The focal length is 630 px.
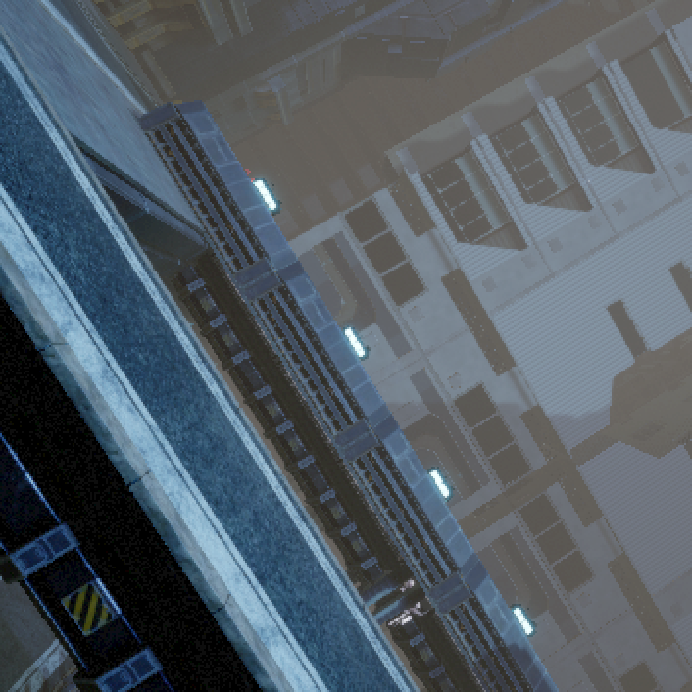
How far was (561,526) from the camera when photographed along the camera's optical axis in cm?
4666

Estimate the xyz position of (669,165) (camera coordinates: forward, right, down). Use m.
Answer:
(45.89, 25.34, -14.11)

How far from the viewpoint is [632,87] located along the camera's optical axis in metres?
46.4

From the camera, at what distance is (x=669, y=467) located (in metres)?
46.2

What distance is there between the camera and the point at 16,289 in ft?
17.4

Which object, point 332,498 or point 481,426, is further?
point 481,426

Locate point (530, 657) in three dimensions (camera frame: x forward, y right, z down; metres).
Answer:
(21.03, 6.44, 10.80)

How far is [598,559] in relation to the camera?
152 feet

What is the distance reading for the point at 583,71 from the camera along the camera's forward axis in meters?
48.7

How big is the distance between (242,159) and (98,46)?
38.5 m

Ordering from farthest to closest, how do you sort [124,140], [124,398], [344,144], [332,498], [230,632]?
[344,144] > [332,498] > [124,140] > [124,398] > [230,632]

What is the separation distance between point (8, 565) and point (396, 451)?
50.9 feet

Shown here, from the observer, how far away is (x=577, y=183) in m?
46.4

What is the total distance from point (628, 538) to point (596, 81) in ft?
117

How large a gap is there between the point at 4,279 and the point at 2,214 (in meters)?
1.01

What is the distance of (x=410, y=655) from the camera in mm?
21468

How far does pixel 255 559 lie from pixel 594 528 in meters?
46.1

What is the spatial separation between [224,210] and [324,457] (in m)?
8.48

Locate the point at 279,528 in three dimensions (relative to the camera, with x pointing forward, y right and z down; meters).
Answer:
(8.32, -0.81, 2.36)

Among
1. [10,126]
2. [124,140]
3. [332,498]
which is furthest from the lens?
[332,498]

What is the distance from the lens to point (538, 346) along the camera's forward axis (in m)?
46.2

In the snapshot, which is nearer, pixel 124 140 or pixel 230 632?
pixel 230 632

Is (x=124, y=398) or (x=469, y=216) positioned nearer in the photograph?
(x=124, y=398)
